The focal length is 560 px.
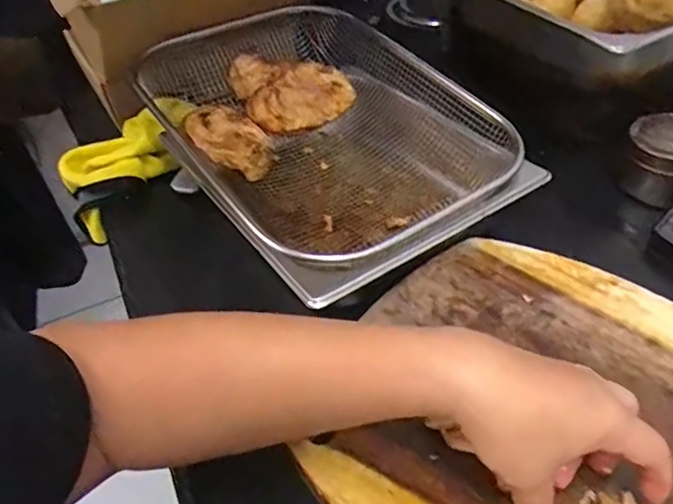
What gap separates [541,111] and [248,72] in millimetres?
353

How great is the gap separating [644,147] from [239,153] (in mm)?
396

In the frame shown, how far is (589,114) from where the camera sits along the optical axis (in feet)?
1.958

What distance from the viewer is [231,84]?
0.641m

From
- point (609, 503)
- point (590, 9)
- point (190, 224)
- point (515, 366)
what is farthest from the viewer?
point (590, 9)

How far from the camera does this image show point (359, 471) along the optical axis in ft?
1.152

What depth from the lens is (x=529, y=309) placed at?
43.7 cm

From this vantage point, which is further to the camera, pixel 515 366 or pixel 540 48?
pixel 540 48

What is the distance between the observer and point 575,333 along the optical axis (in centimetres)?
41.7

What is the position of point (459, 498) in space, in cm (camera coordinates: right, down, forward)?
(7.4, 14.7, 33.6)

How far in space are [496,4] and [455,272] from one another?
0.410 m

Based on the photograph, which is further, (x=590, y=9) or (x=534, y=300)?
(x=590, y=9)

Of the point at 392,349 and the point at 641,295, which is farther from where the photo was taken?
the point at 641,295

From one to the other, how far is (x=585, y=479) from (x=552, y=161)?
40.3 centimetres

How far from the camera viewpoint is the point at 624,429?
28.2 cm

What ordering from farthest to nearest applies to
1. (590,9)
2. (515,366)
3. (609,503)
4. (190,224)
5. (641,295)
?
(590,9) → (190,224) → (641,295) → (609,503) → (515,366)

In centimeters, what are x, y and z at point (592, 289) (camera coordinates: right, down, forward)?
(20.7, 3.0, 44.3)

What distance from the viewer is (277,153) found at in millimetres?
601

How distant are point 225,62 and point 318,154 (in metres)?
0.160

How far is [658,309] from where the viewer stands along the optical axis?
420 mm

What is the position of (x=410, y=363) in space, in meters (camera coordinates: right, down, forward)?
(0.038, 0.056, 0.285)

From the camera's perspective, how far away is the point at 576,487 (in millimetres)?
331

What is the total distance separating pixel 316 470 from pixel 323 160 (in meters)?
0.346
